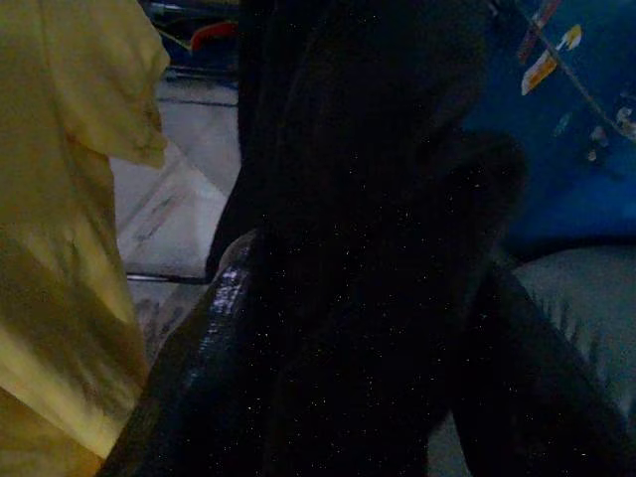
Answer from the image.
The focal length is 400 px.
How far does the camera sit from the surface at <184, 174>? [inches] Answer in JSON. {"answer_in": 38.2}
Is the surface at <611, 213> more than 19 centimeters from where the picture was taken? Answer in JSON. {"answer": true}
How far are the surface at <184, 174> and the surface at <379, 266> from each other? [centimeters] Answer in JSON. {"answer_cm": 98.0}
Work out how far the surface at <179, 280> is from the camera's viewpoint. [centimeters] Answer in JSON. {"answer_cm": 86.6}
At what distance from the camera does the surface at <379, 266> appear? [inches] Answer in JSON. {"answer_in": 2.4}
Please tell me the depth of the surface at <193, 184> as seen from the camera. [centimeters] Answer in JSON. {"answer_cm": 96.7}
